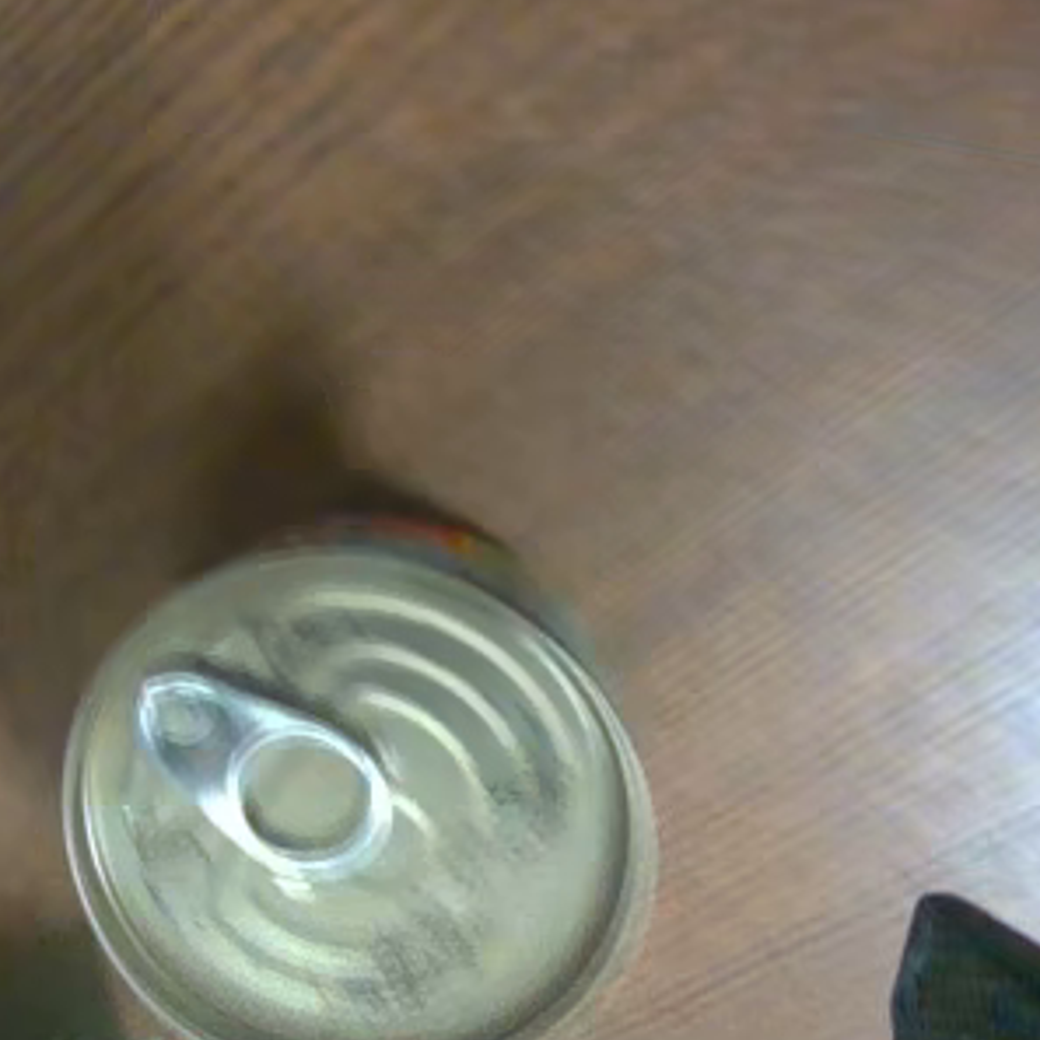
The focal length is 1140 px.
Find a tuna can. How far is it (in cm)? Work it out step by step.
Pixel: (365, 852)
Edges: (107, 943), (605, 694)
Size in pixels = sqrt((605 - 107)**2 + (943 - 694)**2) = 557 px
True size ~ 7.5 cm
Depth = focal length * true size / size in pixels = 1140 * 7.5 / 557 = 15.4 cm
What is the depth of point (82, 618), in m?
0.180
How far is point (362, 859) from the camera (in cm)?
14.8
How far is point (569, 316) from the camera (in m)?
0.160
